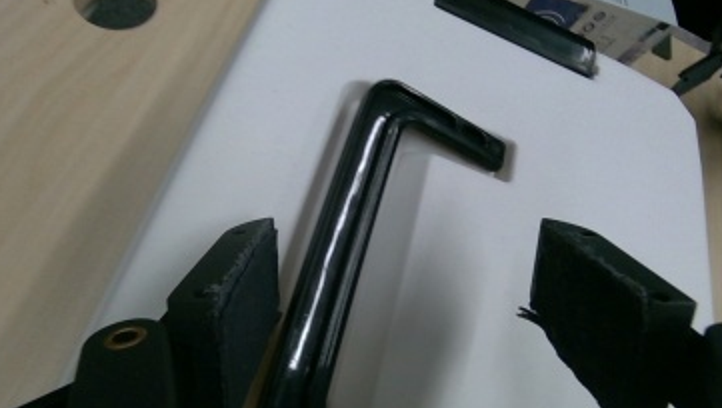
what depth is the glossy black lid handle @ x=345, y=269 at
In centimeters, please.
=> approx. 10.7 cm
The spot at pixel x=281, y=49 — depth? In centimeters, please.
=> approx. 13.4 cm
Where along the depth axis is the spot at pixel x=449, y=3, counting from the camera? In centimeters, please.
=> approx. 15.9 cm
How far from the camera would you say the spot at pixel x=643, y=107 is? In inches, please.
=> approx. 6.6 in
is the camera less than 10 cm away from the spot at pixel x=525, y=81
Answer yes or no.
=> no
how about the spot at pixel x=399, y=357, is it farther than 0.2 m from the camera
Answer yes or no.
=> no
